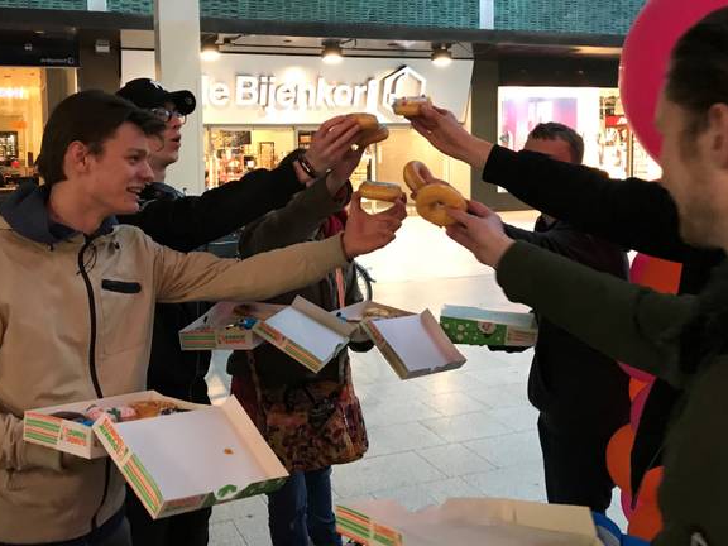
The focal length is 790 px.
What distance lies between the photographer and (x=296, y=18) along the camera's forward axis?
1213 centimetres

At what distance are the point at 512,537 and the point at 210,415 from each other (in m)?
0.64

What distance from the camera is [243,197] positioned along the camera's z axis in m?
2.11

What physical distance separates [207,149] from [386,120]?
3.53 m

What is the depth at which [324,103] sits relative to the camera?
14716 millimetres

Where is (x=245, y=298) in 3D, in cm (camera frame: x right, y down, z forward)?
(-31, 7, 207)

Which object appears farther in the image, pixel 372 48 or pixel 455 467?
pixel 372 48

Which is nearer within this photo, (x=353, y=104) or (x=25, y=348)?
(x=25, y=348)

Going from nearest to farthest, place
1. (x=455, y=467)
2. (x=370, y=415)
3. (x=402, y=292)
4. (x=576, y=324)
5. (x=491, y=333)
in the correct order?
(x=576, y=324) → (x=491, y=333) → (x=455, y=467) → (x=370, y=415) → (x=402, y=292)

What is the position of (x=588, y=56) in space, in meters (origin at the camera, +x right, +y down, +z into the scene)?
(4.53, -4.39, 16.25)

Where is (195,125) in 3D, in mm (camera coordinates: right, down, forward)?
(-1660, -1449, 7714)

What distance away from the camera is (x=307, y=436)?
258 cm

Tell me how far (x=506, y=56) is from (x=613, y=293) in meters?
15.6

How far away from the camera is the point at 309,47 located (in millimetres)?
13954

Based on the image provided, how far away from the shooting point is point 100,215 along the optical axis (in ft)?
6.02

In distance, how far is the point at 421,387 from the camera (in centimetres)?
538

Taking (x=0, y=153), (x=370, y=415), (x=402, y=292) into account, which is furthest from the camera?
(x=0, y=153)

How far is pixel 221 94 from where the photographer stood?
13841mm

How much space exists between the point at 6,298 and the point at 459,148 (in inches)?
44.5

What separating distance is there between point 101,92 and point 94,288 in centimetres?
47

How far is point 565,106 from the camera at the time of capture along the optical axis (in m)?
16.9

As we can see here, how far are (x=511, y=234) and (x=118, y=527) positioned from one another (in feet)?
4.31

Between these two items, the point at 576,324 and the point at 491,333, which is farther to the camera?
the point at 491,333
